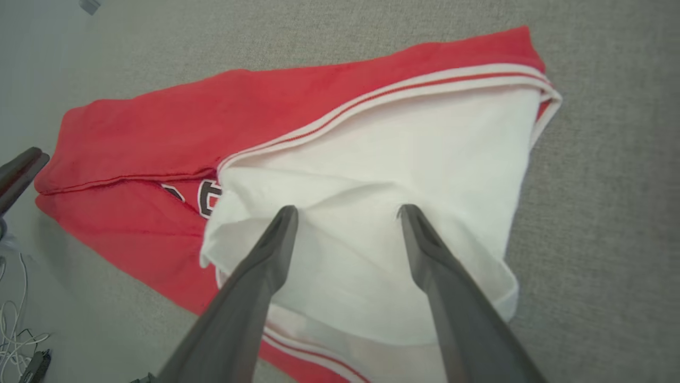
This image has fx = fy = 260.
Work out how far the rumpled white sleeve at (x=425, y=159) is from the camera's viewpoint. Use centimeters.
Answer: Roughly 11 centimeters
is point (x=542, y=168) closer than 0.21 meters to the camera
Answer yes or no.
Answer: Yes
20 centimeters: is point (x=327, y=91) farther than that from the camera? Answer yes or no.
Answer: No
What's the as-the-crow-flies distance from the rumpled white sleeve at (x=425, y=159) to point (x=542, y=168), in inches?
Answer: Roughly 2 inches
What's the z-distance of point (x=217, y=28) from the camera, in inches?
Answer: Roughly 9 inches
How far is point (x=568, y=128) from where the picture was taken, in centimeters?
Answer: Roughly 11 centimeters
